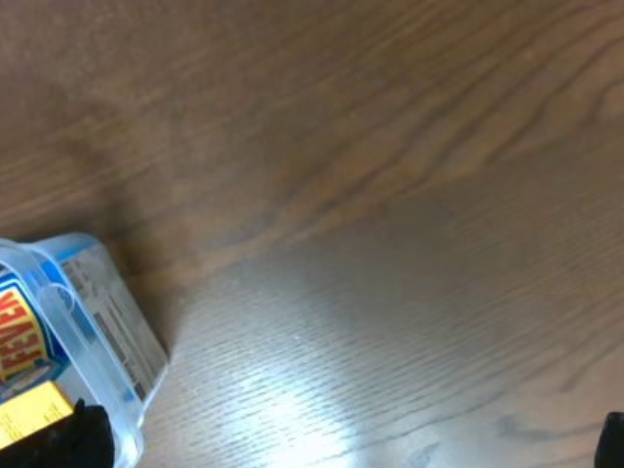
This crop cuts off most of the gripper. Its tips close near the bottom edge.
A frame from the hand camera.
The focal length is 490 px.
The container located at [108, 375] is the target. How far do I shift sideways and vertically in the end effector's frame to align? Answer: left 133 mm, down 89 mm
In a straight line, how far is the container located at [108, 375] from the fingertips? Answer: 214 mm
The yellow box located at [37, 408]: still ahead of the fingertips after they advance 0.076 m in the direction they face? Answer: yes
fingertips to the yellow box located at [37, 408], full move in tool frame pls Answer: left 162 mm, down 96 mm, forward 123 mm
